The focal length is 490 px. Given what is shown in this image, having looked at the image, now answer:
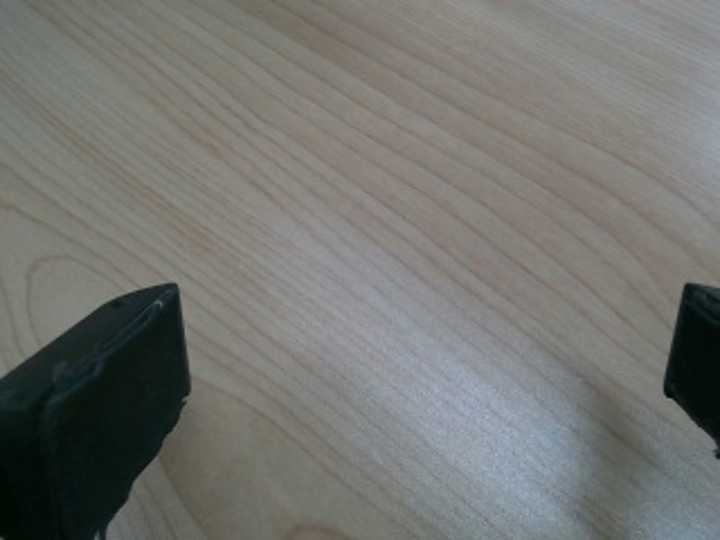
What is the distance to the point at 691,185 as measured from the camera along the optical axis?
0.137 m

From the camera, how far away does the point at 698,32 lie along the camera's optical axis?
171 millimetres

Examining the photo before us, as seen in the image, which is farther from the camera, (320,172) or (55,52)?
(55,52)

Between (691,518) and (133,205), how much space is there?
15.8cm

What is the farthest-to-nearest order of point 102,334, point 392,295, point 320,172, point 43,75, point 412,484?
point 43,75 → point 320,172 → point 392,295 → point 412,484 → point 102,334

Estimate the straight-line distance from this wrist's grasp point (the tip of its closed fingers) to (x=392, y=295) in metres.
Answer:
0.014

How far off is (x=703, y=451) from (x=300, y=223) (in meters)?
0.111

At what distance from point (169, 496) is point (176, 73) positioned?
13.9 centimetres

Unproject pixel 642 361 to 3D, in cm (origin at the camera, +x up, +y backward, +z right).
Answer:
(-2.2, -11.2, 6.7)

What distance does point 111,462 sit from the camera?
2.55 inches

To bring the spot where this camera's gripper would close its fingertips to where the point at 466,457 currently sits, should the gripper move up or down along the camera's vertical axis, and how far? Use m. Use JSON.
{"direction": "down", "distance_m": 0.034}

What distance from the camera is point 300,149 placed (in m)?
0.153

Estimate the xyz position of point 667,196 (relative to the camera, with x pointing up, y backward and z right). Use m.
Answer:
(0.021, -0.135, 0.088)

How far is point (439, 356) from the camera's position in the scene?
116mm

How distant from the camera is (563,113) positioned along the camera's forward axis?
0.154m

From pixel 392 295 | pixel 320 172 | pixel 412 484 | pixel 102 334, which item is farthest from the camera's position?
pixel 320 172

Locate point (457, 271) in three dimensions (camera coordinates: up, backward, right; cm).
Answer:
(0.0, -12.7, 2.6)

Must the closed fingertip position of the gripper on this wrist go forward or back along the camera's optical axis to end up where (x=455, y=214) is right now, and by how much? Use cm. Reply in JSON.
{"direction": "forward", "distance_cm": 2.5}

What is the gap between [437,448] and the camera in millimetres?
106

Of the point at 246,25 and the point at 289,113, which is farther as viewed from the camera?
the point at 246,25

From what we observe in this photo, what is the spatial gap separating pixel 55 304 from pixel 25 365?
0.077 metres

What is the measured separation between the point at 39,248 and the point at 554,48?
178 mm

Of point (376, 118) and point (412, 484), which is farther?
point (376, 118)

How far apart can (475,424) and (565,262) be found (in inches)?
1.97

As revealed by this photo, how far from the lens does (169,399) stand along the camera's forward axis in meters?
0.079

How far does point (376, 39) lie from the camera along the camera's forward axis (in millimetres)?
179

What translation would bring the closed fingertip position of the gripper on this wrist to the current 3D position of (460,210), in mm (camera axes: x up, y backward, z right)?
(23, -26, 15)
